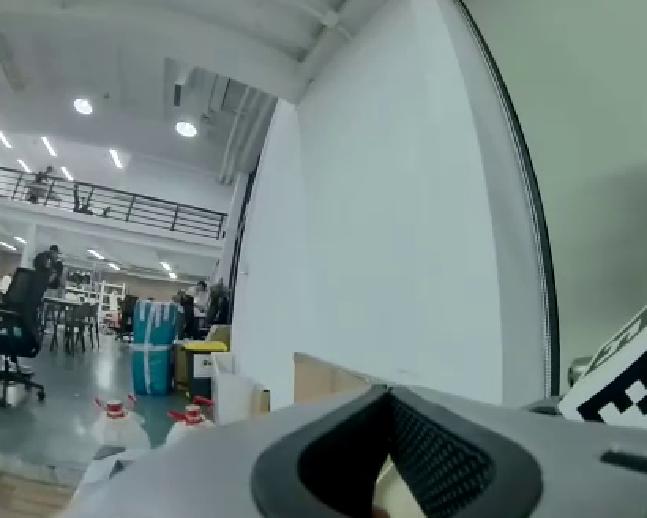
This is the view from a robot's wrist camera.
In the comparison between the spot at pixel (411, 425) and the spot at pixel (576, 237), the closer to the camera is the spot at pixel (411, 425).
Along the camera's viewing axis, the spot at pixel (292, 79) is 65 in out.
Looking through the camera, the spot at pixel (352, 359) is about 20 in away.
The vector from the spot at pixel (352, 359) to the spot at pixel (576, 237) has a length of 22 in.
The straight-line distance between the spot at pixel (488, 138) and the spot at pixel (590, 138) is 11 in.
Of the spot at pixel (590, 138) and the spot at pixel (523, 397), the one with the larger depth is the spot at pixel (590, 138).
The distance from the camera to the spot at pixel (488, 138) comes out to 14 in.
